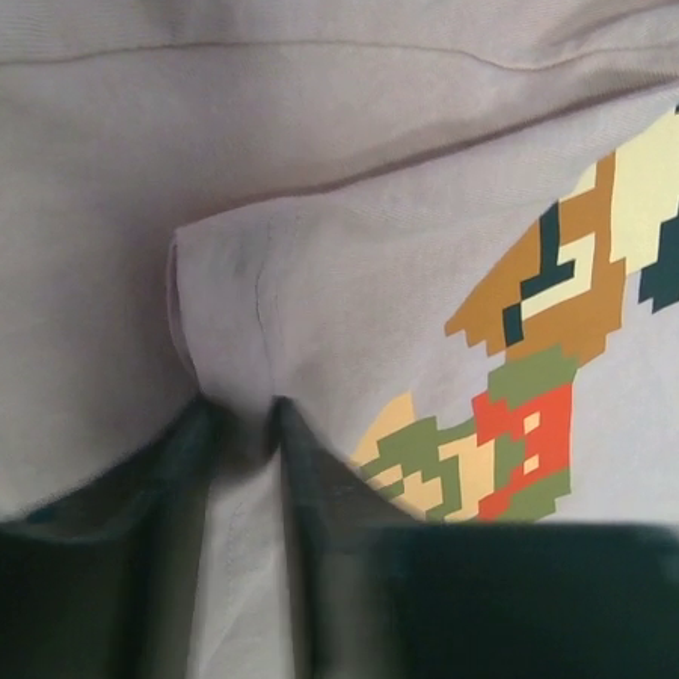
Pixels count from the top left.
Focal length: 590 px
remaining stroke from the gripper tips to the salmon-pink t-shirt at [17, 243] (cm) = 0.6
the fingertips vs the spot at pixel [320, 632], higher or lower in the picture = higher
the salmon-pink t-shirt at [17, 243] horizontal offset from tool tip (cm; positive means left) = 4.4
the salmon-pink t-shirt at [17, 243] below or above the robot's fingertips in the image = above
